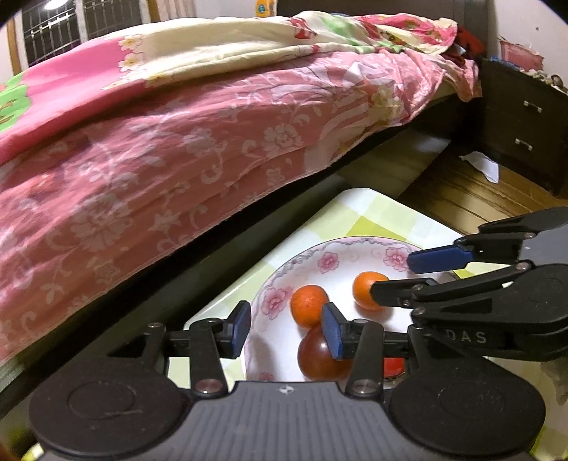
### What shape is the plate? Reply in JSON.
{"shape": "round"}

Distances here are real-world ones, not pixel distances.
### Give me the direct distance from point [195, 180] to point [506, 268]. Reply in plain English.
0.206 meters or so.

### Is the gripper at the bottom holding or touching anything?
The gripper's fingers are right by the dark red round fruit on the plate, but it isn't clear whether they are touching it.

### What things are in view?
A bed with a pink floral cover, a plate of round fruit on a checked cloth, black gripper parts, a dark cabinet and a wooden floor are in view.

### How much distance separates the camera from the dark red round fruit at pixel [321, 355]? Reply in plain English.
Estimated at 0.150 meters.

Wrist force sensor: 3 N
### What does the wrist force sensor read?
The wrist force sensor reads 3 N.

